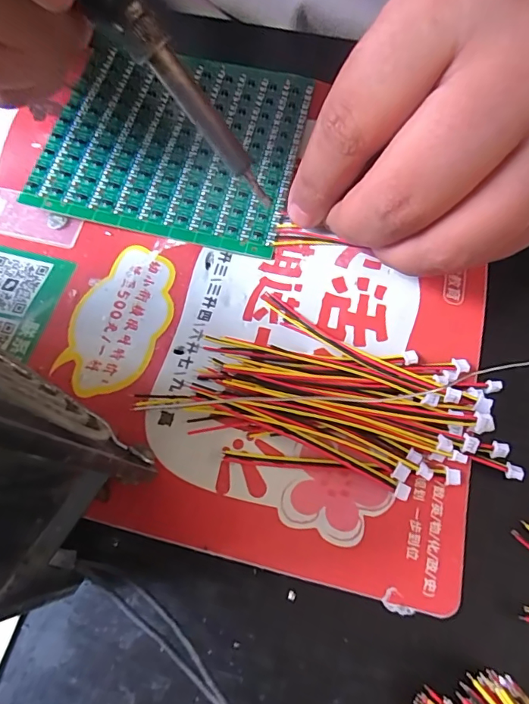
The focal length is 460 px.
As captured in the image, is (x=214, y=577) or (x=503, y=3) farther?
(x=214, y=577)

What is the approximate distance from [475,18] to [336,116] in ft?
0.126

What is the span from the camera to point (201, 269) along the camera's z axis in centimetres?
17.4

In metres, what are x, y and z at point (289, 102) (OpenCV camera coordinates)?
(0.011, -0.109, 0.200)

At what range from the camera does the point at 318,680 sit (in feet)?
0.415

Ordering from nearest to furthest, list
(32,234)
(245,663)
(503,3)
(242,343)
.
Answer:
(503,3) < (245,663) < (242,343) < (32,234)

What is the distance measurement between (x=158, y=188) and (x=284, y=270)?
6.2 cm

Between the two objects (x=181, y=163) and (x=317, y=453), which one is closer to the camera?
(x=317, y=453)

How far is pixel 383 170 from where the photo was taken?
12.6 centimetres

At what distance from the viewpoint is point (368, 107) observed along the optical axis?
0.402 ft

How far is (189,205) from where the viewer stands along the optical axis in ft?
0.593

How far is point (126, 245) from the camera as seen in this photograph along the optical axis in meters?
0.177

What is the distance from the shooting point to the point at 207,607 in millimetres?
133

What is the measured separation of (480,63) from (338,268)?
0.252 ft

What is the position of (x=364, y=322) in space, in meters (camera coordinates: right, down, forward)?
(0.036, -0.011, 0.164)

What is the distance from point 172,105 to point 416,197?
0.421ft

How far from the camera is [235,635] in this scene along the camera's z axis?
13.0cm

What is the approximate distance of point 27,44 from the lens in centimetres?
13.1

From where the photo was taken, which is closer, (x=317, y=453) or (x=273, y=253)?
(x=317, y=453)

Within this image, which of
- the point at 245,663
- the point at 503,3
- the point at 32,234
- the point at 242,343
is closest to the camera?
the point at 503,3

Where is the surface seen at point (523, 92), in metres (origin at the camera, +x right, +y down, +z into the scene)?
(0.059, -0.059, 0.104)

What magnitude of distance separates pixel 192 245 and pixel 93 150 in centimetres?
6.1

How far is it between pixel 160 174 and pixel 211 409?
101 millimetres
